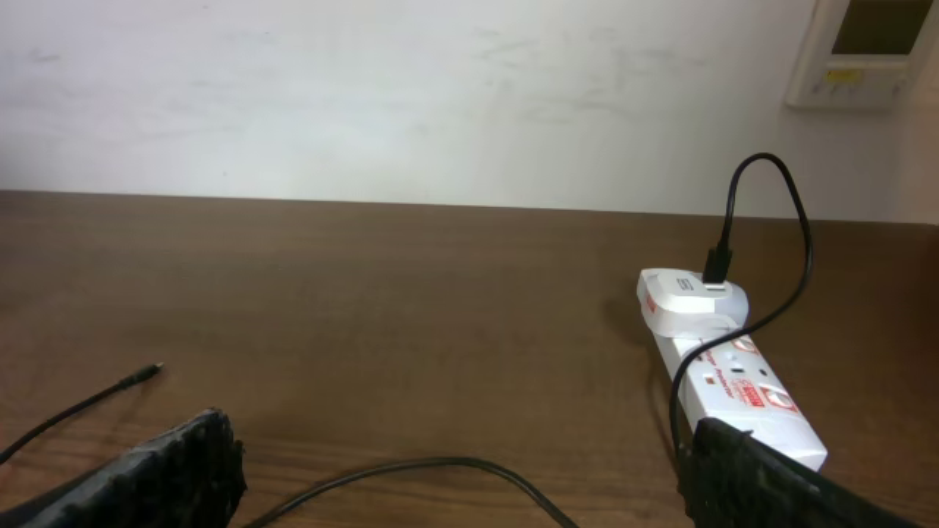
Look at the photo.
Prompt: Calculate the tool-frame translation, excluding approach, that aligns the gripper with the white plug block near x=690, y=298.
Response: Right: 161 mm, then down: 95 mm.

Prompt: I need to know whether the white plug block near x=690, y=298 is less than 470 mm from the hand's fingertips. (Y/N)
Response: Y.

